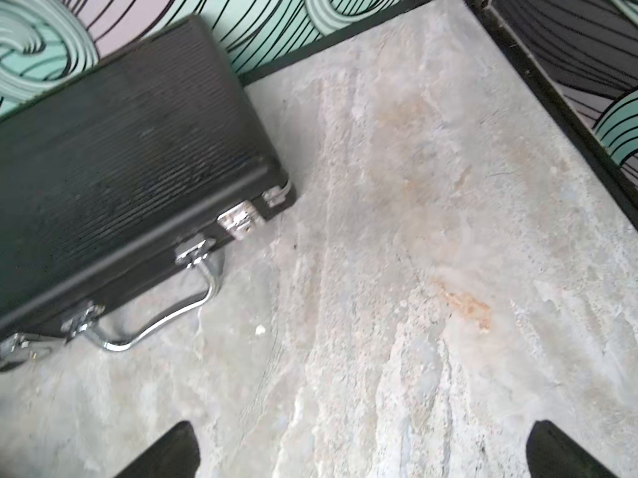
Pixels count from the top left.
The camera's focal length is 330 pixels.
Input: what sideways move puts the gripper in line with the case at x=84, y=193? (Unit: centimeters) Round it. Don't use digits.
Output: left by twenty-three centimetres
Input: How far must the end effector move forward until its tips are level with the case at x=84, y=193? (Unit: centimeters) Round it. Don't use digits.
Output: twenty centimetres
